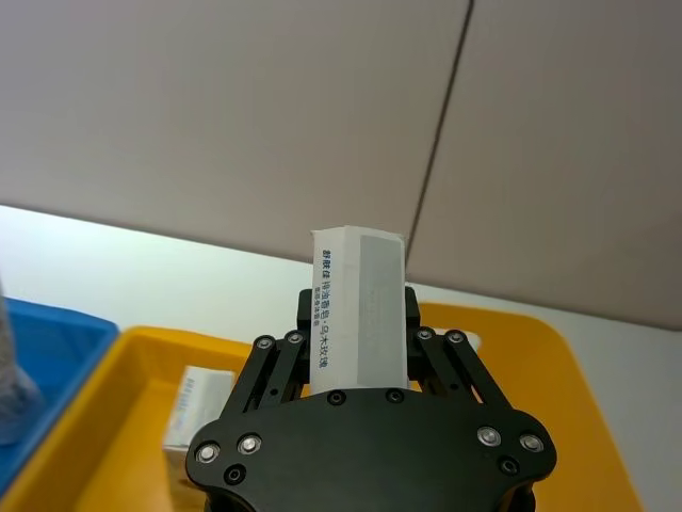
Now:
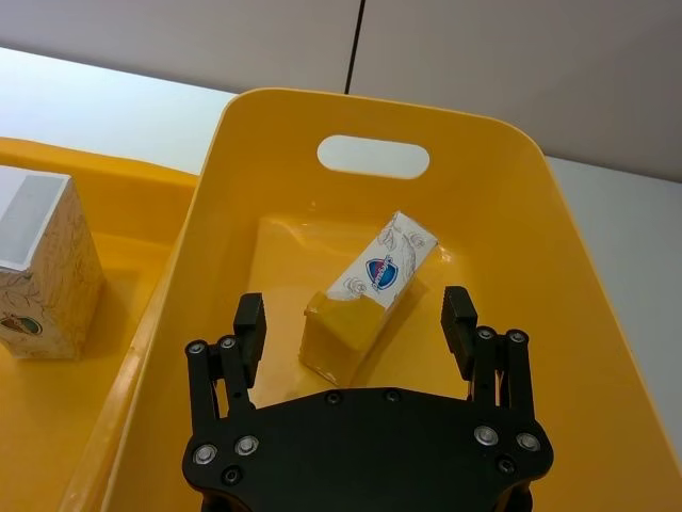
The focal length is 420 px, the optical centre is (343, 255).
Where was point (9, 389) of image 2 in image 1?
out of view
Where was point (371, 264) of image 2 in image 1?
hidden
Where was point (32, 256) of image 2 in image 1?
hidden
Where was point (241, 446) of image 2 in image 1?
on the gripper
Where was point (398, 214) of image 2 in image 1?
hidden
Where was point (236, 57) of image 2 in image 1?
[313, 243]
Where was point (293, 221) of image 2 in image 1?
hidden
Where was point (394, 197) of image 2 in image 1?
hidden
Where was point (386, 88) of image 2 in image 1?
[433, 267]
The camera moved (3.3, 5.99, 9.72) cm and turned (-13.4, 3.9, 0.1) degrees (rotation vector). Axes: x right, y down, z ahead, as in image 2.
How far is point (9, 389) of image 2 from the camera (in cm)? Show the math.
Same point in image 1: out of view, so can't triangulate
Depth by eye ≈ 22.9 cm
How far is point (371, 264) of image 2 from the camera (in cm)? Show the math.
Same point in image 1: hidden, so can't triangulate
Depth by eye ≈ 24.3 cm
